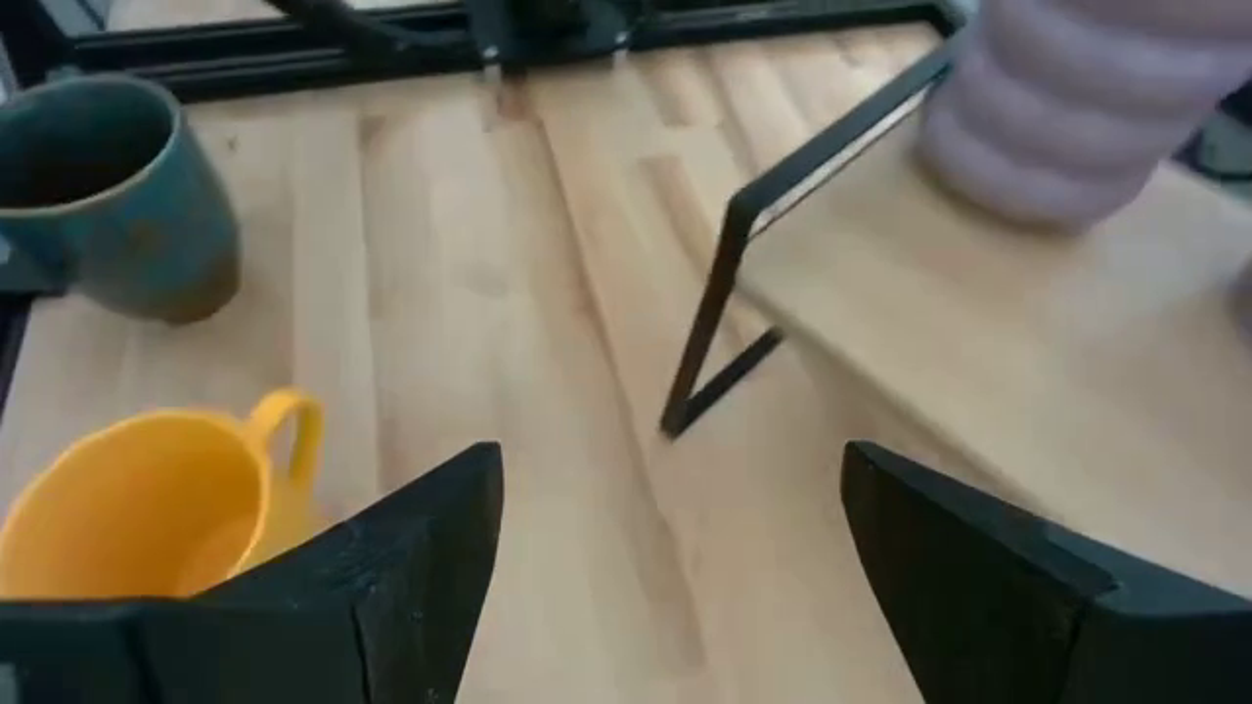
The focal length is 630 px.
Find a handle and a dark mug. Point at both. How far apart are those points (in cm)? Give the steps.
Handle: at (284, 401), depth ≈ 27.0 cm
Dark mug: at (120, 223), depth ≈ 29.6 cm
Gap across the image ≈ 12.4 cm
Depth gap = 29.6 − 27.0 = 2.6 cm
Total distance = √(gap across the image² + depth gap²) = √(12.4² + 2.6²) = 12.7 cm
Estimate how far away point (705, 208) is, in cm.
46.0
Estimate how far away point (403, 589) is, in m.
0.068
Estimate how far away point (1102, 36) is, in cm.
19.6
